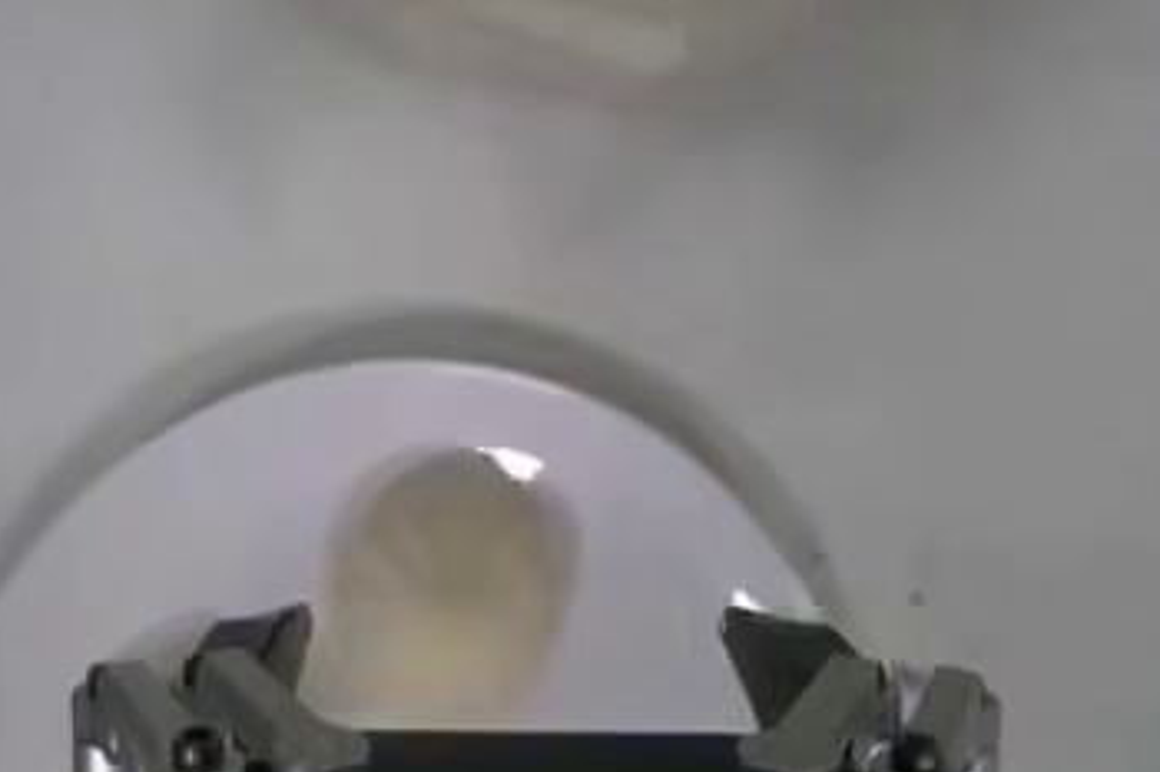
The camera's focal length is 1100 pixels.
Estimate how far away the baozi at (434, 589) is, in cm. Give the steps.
Real span ~ 8.3 cm
Opposite edges: (332, 567), (562, 618)
Span in pixels = sqrt((562 - 332)**2 + (618 - 567)**2) = 236 px
Depth = focal length * real span / span in pixels = 1100 * 8.3 / 236 = 38.7 cm
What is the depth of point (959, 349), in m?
0.434
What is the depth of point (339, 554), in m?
0.379
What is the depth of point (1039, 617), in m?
0.425
